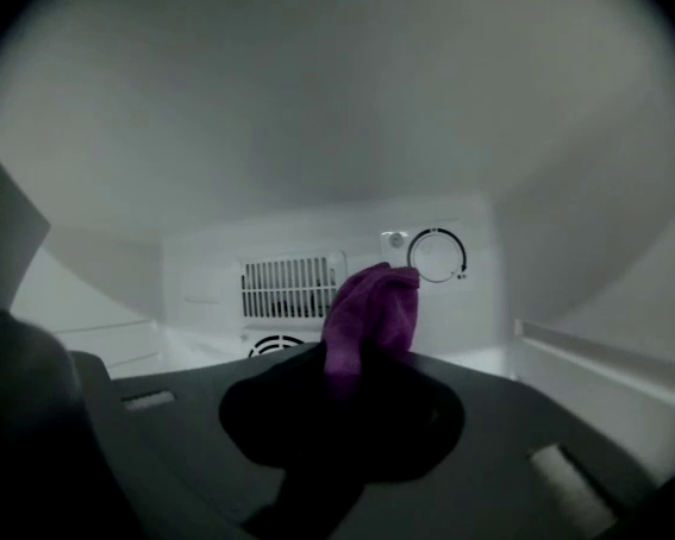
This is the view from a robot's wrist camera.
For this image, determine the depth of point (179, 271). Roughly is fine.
The depth is 15cm.
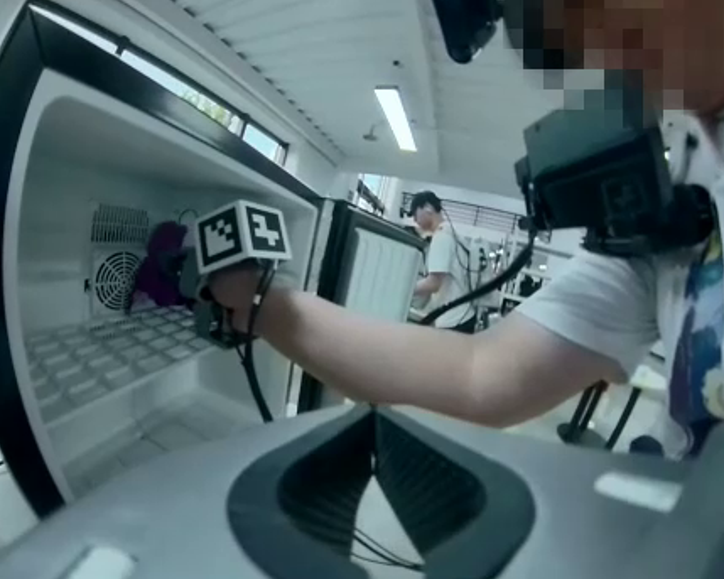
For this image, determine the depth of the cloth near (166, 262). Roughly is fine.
The depth is 27cm.
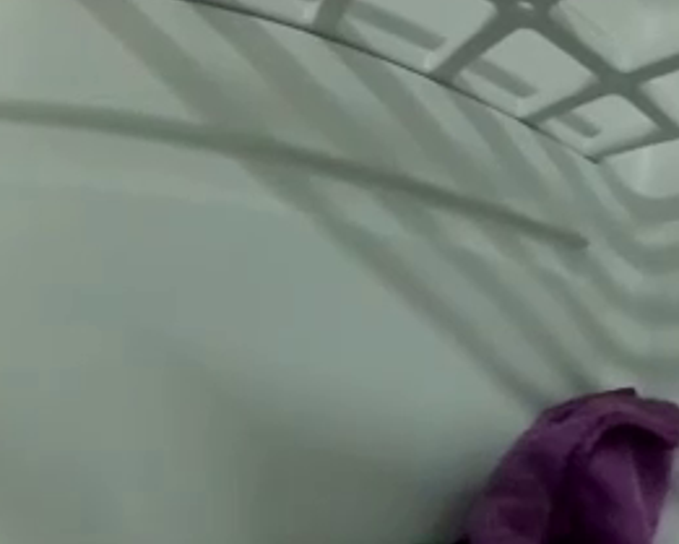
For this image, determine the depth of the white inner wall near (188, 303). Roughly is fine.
The depth is 9cm.
